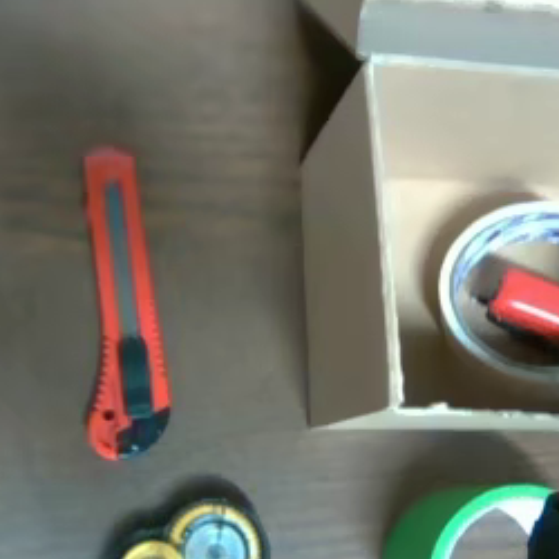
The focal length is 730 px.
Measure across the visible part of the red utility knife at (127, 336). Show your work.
Real span ≈ 15.3 cm
Endpoints: (126, 152), (128, 456)
Span in the image = √((128 - 126)² + (456 - 152)²) = 304 px
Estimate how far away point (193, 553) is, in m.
0.31
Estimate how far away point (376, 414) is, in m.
0.28
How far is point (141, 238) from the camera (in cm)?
36.2
